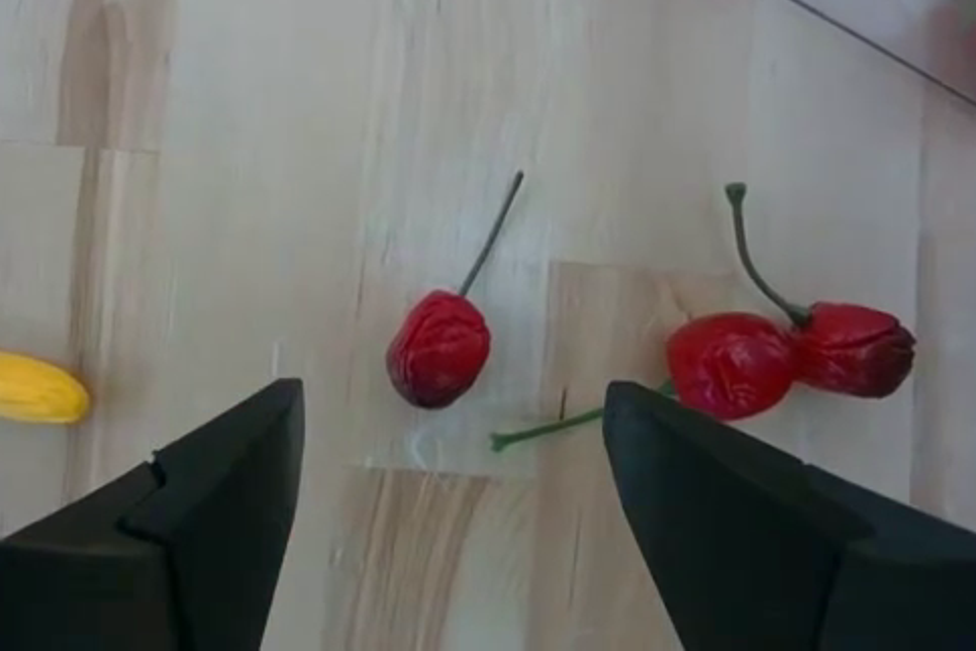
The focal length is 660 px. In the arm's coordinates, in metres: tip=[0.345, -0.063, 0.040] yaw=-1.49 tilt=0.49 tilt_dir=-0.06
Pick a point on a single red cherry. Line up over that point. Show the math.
Single red cherry: at (439, 346)
Spot straight below the gripper: (441, 403)
Offset right in the image ≈ 0.000 m
Offset up in the image ≈ 0.011 m
Image right, in the arm's axes = (cos(yaw), sin(yaw)) = (cos(-1.49), sin(-1.49)) = (0.081, -0.997)
Image up, in the arm's axes = (-sin(yaw), cos(yaw)) = (0.997, 0.081)
Move = offset right × image right + offset up × image up = 0.000 × (0.081, -0.997) + 0.011 × (0.997, 0.081) = (0.011, 0.001) m
Target = tip + move = (0.345, -0.063) + (0.011, 0.001) = (0.356, -0.062) m
Distance to move = √(0.011² + 0.001²) = 0.011 m
Already lined up (within 0.02 m)? 0.011 < 0.02, so yes
